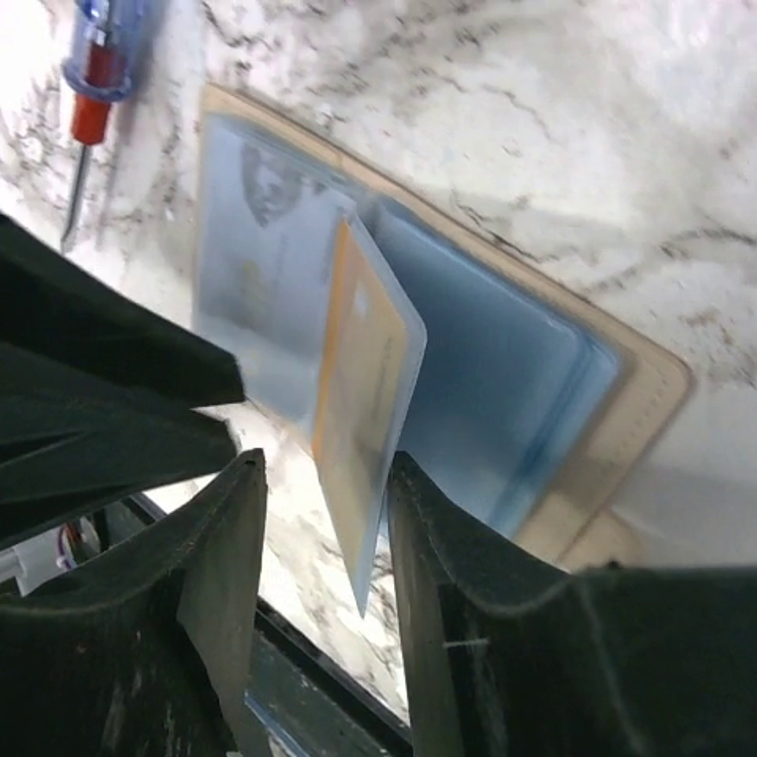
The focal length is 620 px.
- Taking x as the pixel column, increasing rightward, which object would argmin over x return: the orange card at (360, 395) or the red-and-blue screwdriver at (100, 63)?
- the red-and-blue screwdriver
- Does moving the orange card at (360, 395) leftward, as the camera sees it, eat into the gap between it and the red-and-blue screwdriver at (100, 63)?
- yes
